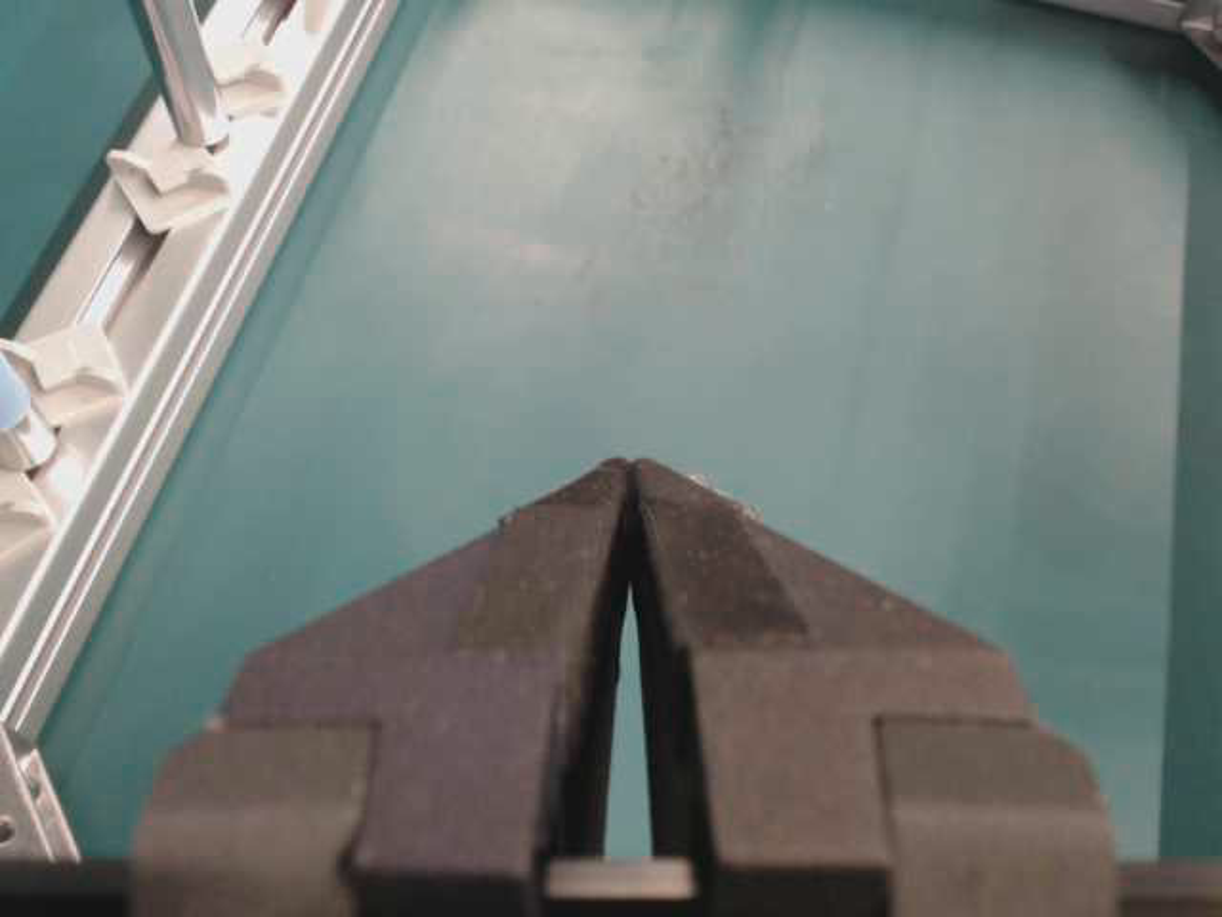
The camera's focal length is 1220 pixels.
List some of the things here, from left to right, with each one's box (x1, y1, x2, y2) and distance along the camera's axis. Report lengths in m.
1. white plastic bracket: [0, 325, 126, 428], 0.233 m
2. metal rail: [0, 0, 399, 860], 0.245 m
3. white plastic bracket: [107, 141, 229, 235], 0.256 m
4. metal rod: [130, 0, 229, 147], 0.235 m
5. white plastic bracket: [210, 38, 286, 118], 0.269 m

